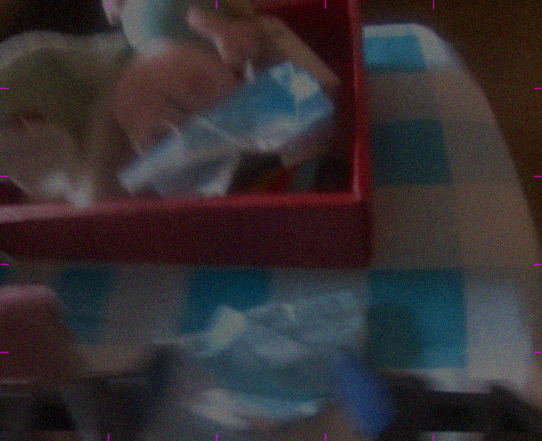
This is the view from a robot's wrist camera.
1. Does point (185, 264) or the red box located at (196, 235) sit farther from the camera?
point (185, 264)
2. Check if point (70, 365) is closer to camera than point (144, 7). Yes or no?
yes
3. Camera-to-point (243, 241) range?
211 mm
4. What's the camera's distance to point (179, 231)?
210 mm
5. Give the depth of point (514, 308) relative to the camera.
189 mm
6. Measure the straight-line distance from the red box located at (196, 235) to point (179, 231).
9 mm
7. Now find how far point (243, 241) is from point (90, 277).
126 mm
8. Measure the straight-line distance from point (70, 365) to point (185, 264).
110 mm
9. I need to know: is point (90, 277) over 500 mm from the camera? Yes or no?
no
